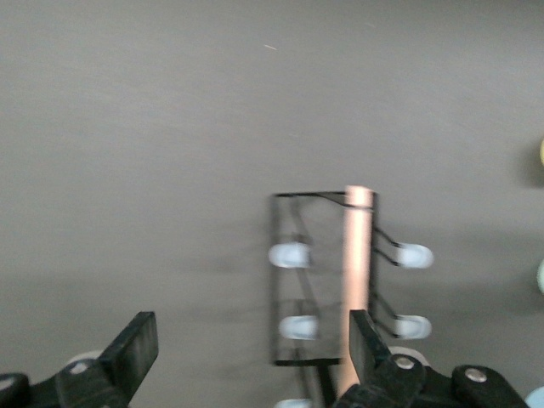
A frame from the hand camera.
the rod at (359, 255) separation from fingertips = 12 cm
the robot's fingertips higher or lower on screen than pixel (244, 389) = higher
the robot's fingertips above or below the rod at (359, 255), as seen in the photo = below
